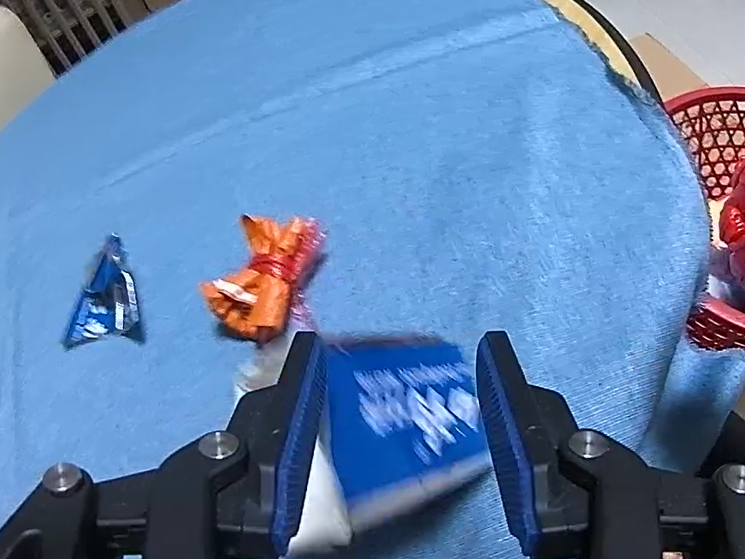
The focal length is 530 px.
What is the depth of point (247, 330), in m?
0.264
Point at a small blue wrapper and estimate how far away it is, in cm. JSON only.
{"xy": [108, 306], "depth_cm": 30.7}
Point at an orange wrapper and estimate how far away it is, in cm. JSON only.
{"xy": [251, 302], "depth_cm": 26.2}
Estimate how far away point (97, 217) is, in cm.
38.6
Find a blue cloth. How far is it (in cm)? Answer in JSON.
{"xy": [403, 97], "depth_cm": 37.6}
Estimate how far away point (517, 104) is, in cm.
33.8
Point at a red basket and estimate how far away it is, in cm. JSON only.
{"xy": [721, 124], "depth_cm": 38.0}
